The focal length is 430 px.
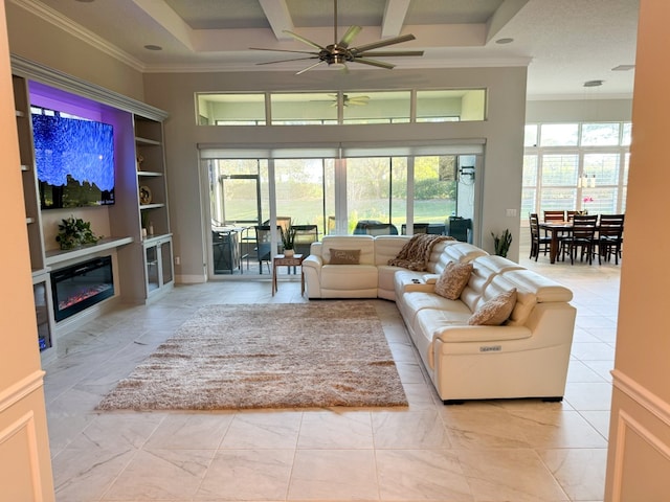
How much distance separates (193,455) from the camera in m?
2.62

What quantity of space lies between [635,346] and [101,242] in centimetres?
557

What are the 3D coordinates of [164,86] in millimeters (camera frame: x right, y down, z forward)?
(-2732, -2648, 6969)

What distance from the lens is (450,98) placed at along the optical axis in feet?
23.1

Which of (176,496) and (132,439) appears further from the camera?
(132,439)

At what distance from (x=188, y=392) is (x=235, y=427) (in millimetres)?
649

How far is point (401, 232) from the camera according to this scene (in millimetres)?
7535

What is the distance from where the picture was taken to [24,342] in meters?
1.63

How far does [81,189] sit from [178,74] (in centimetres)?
287

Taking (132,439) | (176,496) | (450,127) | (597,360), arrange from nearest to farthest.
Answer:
1. (176,496)
2. (132,439)
3. (597,360)
4. (450,127)

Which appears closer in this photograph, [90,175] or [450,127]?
[90,175]

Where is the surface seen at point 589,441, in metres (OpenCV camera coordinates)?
(1.59, 1.19, 2.71)

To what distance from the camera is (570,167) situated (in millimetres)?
10320

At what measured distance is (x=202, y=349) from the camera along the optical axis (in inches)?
167

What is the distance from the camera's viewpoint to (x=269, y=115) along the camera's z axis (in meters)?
7.08

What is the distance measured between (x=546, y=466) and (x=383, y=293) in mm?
3712

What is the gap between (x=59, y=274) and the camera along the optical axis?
4.67 meters

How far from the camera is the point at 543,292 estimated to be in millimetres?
3143

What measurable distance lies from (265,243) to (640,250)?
6.53 m

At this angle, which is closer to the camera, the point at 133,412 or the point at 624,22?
the point at 133,412

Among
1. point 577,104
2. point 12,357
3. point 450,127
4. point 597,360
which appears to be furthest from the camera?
point 577,104

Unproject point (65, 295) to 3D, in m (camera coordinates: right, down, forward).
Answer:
(-3.00, 0.49, 4.82)

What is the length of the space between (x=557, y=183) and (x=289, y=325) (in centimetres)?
834
